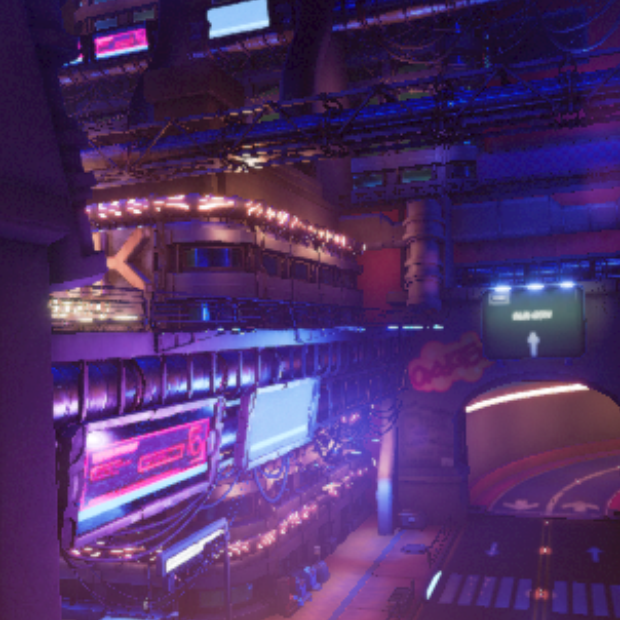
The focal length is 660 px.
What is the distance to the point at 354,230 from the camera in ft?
185

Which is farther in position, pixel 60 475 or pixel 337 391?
pixel 337 391

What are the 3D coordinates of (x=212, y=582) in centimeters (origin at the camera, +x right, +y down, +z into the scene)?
(-503, 1441, 3493)

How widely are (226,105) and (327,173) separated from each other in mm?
20431

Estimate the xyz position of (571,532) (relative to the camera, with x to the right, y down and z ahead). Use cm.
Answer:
(1983, 1677, 4780)

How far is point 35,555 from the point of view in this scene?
44.7 feet

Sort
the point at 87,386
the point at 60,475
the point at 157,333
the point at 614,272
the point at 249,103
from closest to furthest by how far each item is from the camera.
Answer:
the point at 60,475
the point at 87,386
the point at 157,333
the point at 614,272
the point at 249,103

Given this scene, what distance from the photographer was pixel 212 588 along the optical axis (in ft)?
115

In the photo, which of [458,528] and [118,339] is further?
[458,528]

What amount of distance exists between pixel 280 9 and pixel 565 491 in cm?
5293

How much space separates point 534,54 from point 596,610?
47803mm

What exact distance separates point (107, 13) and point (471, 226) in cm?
5028

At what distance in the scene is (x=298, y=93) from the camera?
54222mm

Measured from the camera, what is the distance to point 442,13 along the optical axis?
191 ft

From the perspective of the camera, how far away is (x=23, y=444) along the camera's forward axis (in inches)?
532

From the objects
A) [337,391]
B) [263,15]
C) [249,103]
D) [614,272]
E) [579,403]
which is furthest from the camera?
[579,403]

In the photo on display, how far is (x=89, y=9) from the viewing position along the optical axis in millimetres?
77191

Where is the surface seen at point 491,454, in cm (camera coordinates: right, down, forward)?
(1863, 1470, 6520)

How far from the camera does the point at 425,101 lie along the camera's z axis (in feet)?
91.1

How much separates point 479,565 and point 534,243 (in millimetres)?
24892

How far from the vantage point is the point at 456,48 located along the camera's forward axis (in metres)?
61.8

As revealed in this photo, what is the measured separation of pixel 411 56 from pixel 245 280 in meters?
35.0

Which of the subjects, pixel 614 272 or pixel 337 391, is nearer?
pixel 337 391
